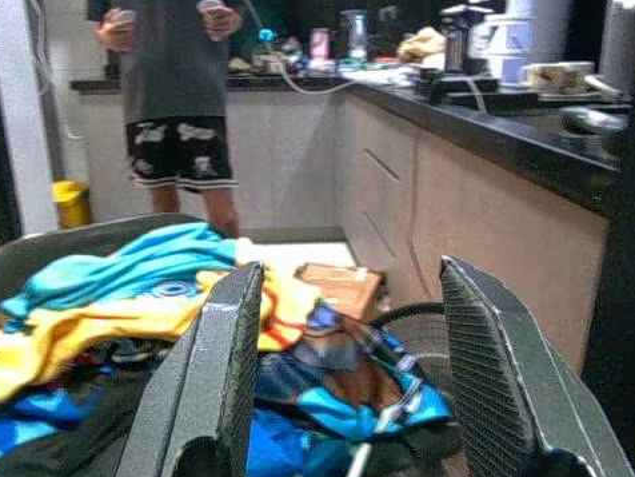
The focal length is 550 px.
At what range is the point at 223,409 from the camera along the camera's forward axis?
7.3 centimetres

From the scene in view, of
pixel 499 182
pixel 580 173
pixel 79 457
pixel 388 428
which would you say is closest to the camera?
pixel 79 457

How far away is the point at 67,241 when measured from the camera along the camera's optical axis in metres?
0.666

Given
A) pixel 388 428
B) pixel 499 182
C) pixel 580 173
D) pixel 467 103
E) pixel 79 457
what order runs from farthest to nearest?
pixel 467 103, pixel 499 182, pixel 580 173, pixel 388 428, pixel 79 457

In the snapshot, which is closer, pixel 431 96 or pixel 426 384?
pixel 426 384

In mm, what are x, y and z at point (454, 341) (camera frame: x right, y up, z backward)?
(25, -19, -103)

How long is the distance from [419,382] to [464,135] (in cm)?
65.1

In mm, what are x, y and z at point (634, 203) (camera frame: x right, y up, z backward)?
(293, 33, -520)

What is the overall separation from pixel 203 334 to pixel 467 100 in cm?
125.0

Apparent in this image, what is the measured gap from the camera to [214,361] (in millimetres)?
79

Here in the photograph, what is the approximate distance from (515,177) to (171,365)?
0.843 metres

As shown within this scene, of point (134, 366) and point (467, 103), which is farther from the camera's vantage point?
point (467, 103)

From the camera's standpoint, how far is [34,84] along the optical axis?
116.8cm

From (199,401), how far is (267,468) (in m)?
0.286

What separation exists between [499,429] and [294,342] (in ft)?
1.217

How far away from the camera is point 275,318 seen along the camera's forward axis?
1.466ft

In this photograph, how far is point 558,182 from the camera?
2.355 ft

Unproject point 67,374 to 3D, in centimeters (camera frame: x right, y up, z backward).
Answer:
(-17.8, -9.7, -38.3)

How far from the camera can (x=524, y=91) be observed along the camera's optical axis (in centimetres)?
130.6

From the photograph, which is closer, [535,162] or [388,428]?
[388,428]

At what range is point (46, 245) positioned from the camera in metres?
0.651

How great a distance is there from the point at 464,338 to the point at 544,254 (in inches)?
28.88

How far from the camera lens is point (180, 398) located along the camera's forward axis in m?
0.074
